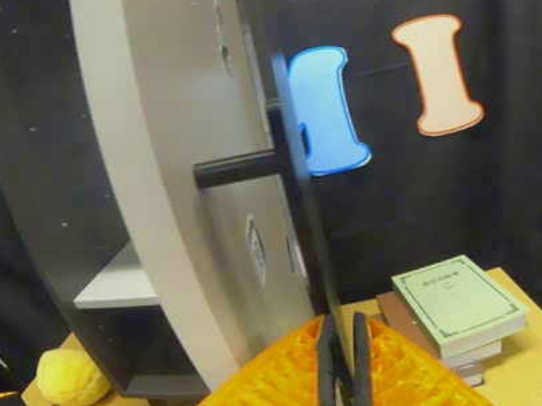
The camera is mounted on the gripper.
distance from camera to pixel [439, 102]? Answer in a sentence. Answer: The image puts pixel [439, 102] at a depth of 88.3 cm.
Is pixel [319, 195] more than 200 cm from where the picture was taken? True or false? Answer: false
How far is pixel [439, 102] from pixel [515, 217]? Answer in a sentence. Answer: As the crow flies, pixel [439, 102] to pixel [515, 217] is 38.0 cm.
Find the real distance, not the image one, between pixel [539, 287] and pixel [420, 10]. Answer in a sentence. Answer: The distance from pixel [539, 287] to pixel [420, 10] is 84.8 cm.
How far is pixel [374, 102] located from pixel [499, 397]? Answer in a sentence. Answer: Between pixel [374, 102] and pixel [499, 397], the distance is 71.9 cm.
